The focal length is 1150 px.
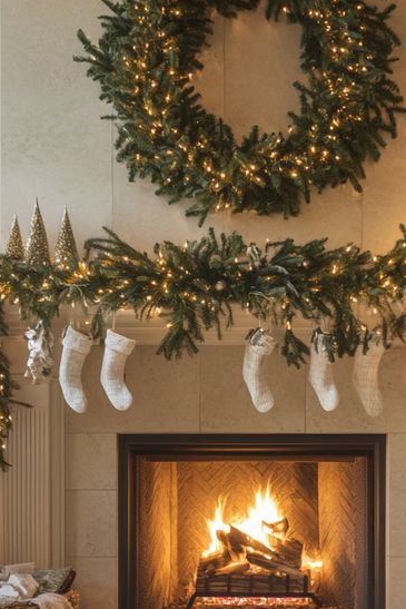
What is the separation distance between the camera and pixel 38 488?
5137 mm

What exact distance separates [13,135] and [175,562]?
83.6 inches

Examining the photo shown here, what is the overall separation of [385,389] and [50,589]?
5.69ft

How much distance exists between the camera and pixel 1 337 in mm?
5045

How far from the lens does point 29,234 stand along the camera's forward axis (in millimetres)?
5111

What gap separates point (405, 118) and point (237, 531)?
2.05 meters

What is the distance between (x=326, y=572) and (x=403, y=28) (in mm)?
2520

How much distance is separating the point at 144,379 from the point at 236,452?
55 centimetres

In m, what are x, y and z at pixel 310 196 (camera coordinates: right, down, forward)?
(0.47, -0.47, 5.06)

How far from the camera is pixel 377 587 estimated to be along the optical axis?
5.14 m

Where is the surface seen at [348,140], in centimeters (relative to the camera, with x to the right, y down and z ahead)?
(62, -69, 495)

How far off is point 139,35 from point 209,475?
2034 millimetres

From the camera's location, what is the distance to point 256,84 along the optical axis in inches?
203

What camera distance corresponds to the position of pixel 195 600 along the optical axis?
5376 mm

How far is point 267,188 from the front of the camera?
494cm

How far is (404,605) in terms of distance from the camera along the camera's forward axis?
16.6 ft

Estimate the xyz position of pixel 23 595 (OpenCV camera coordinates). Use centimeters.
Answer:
(-72, 116, 455)

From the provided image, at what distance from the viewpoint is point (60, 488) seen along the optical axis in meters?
5.20
